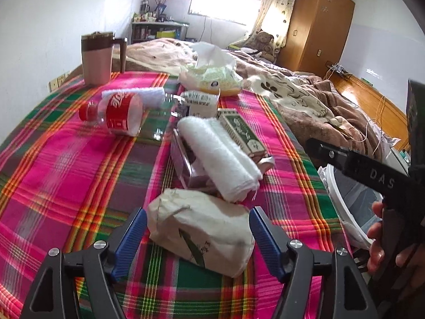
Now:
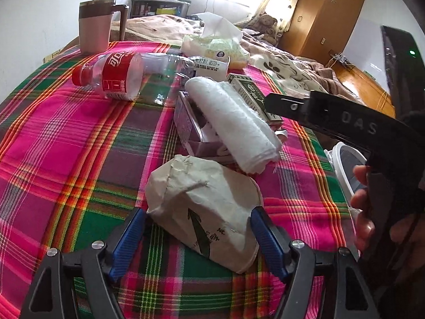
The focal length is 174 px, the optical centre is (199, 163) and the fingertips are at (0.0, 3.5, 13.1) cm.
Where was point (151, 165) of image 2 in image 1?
[151, 196]
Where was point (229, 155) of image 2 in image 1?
[214, 186]
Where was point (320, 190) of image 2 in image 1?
[309, 209]
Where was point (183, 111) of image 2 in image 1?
[177, 148]
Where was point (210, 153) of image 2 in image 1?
[200, 184]
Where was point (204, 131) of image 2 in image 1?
[193, 167]
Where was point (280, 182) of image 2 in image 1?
[268, 205]
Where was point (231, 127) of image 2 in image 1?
[214, 163]
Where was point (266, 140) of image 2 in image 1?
[245, 173]
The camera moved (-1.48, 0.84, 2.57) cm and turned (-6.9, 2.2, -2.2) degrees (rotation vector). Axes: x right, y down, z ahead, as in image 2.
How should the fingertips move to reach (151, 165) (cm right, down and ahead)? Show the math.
In image 1: (151, 196)
Lens distortion: small
With the camera's turn undone = (151, 196) rotated by (6.9, -2.2, 2.2) degrees = (144, 173)
Parallax in y = 173 - 165 = 8 px, too small to triangulate
Estimated depth ~ 14.5 cm
Right of the camera = (x - centre x) * depth / focal length = (151 - 199) * 14.5 / 174 = -4.0 cm
Down from the camera = (y - centre y) * depth / focal length = (165 - 163) * 14.5 / 174 = 0.2 cm
Offset = (right, down, depth) - fingertips = (-4.0, 0.2, 14.5) - (0.0, 3.5, 13.1) = (-4.0, -3.3, 1.4) cm
Between the fingers? no
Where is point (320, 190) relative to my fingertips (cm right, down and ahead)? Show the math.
In image 1: (309, 209)
Lens distortion: too large to triangulate
Estimated depth ~ 18.1 cm
Right of the camera ~ 15.3 cm
Down from the camera ~ 3.5 cm
Offset = (right, down, depth) - fingertips = (15.3, 3.5, 18.1) - (0.0, 3.5, 13.1) = (15.3, 0.0, 5.0) cm
Between the fingers? no
